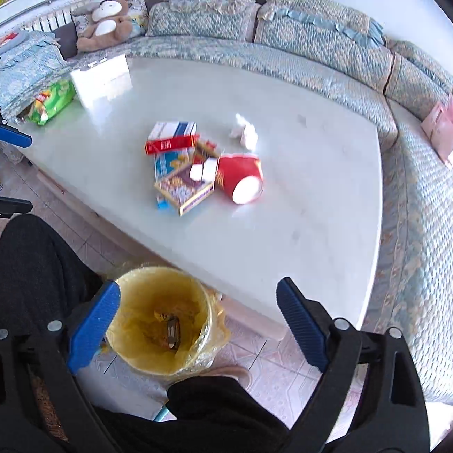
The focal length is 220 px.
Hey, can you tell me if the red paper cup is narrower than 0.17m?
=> Yes
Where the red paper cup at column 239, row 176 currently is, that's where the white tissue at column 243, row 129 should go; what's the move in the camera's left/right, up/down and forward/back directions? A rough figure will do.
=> Left 0.03m, then down 0.11m, then back 0.08m
